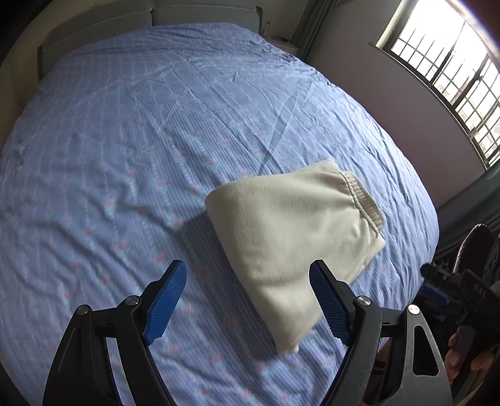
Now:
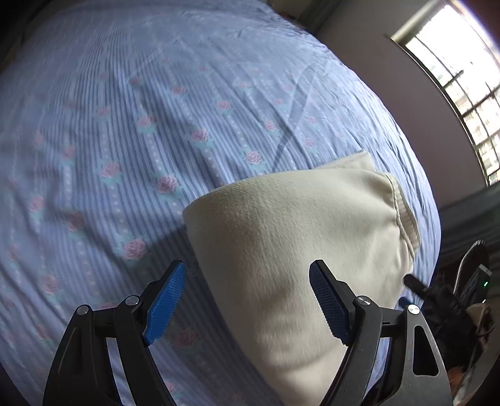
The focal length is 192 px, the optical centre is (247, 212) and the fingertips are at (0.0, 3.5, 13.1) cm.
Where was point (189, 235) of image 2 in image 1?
[209, 213]
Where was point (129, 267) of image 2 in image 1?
[175, 232]
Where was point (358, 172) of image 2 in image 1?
[311, 172]
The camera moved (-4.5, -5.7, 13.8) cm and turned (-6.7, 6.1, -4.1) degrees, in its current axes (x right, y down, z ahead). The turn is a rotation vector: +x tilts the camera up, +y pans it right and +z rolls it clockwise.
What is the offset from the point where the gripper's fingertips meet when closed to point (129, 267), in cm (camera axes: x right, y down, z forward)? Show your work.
In image 1: (175, 232)
Lens distortion: too large to triangulate
Depth: about 13.6 cm
Right of the camera: about -10.0 cm
Down from the camera: about 4.7 cm
Offset = (right, down, depth) - fingertips = (-10.0, 4.7, 13.6) - (0.0, 3.5, 13.1) = (-10.0, 1.2, 0.5) cm
Between the fingers? no
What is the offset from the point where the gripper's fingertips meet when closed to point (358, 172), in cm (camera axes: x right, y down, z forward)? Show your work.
In image 1: (311, 172)
Lens distortion: too large to triangulate
Depth: about 20.0 cm
Right of the camera: about 13.4 cm
Down from the camera: about -4.8 cm
Offset = (right, down, depth) - fingertips = (13.4, -4.8, 20.0) - (0.0, 3.5, 13.1) = (13.4, -8.3, 6.9) cm
Between the fingers? no
